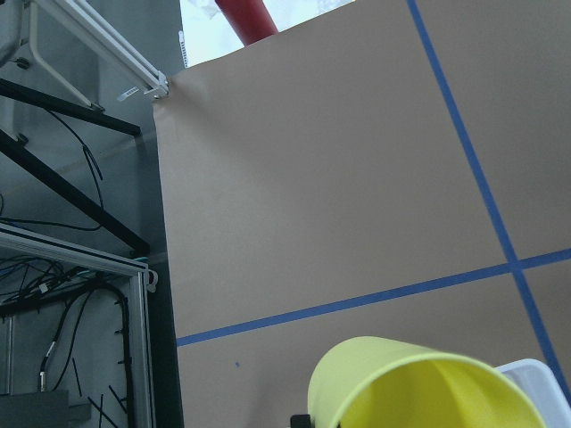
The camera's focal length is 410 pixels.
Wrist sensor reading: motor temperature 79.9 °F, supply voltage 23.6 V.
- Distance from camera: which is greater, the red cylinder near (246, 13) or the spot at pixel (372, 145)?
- The red cylinder near (246, 13)
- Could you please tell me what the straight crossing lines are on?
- On the table
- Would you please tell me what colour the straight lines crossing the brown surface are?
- The lines are blue.
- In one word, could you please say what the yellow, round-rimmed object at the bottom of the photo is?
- Cup
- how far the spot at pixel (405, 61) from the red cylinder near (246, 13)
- 245 millimetres
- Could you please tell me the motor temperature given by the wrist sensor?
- The motor temperature is 79.9 °F.
